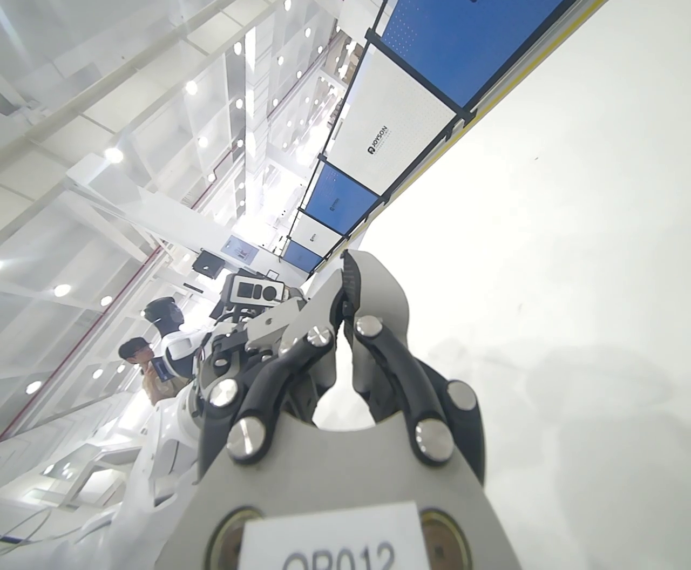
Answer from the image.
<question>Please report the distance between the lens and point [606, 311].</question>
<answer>About 14 centimetres.</answer>
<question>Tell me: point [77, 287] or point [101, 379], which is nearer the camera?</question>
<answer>Point [77, 287].</answer>
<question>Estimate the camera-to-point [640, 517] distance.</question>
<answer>About 9 centimetres.</answer>
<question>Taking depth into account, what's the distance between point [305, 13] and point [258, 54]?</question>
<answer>About 158 centimetres.</answer>
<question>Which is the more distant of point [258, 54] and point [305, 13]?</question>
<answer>Point [305, 13].</answer>
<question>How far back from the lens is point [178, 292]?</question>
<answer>About 454 centimetres.</answer>
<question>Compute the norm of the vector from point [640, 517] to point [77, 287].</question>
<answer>About 520 centimetres.</answer>
